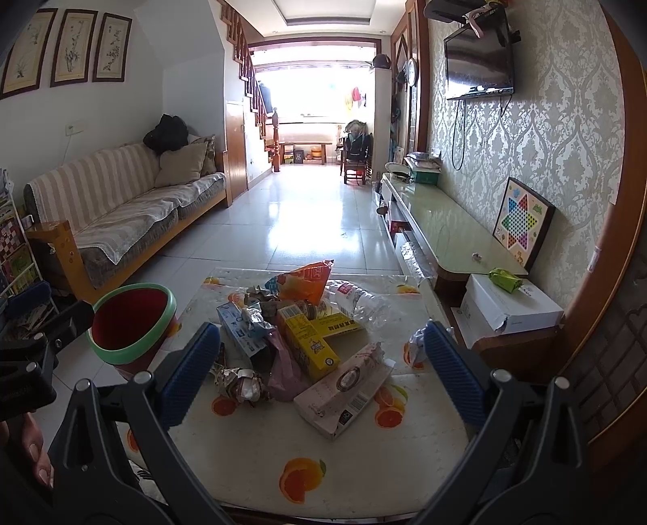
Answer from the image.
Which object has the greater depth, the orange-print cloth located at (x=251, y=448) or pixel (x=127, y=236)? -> pixel (x=127, y=236)
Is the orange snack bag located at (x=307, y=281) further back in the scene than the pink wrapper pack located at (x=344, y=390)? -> Yes.
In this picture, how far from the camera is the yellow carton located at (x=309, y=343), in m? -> 0.349
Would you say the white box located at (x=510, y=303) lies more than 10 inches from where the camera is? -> Yes.
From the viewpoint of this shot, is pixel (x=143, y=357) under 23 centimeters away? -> No.
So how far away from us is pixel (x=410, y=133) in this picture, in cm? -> 218.0
